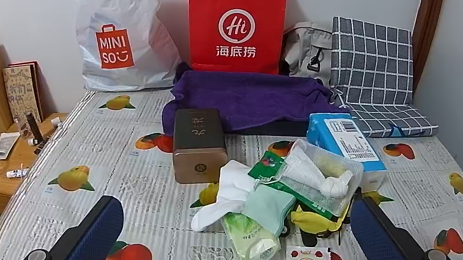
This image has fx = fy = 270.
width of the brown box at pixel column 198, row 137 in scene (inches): 2.9
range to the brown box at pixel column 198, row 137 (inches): 16.2
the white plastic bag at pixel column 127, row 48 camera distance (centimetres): 54.7
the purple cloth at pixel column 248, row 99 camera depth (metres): 0.631
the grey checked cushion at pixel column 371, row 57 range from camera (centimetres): 61.6
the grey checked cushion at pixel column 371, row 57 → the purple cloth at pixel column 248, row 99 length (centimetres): 33.2
